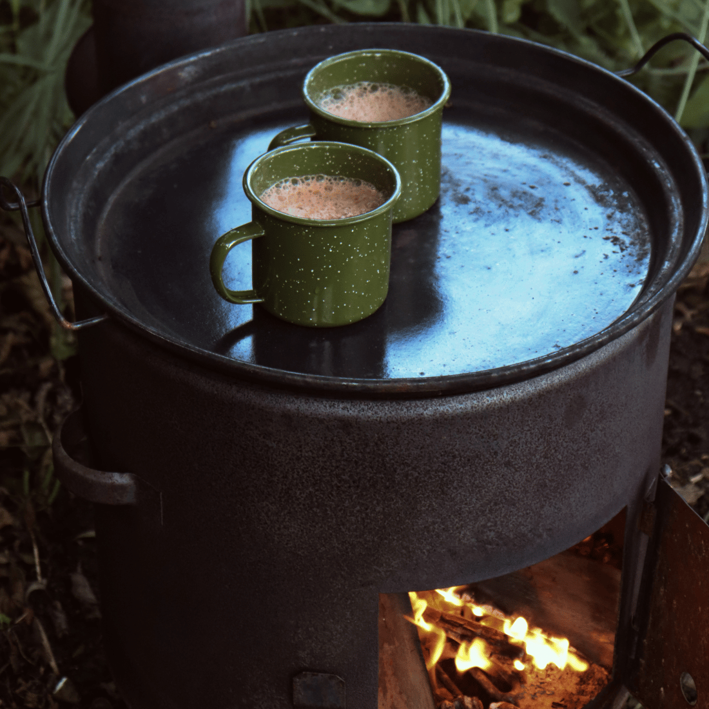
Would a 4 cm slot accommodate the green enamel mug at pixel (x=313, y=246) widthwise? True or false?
False.
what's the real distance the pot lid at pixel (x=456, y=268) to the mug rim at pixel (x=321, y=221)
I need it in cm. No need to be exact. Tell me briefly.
Roughly 11 cm in a straight line.
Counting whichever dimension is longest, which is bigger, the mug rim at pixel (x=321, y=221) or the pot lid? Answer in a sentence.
my pick is the pot lid
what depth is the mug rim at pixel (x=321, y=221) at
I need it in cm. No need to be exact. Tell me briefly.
Around 75 cm.
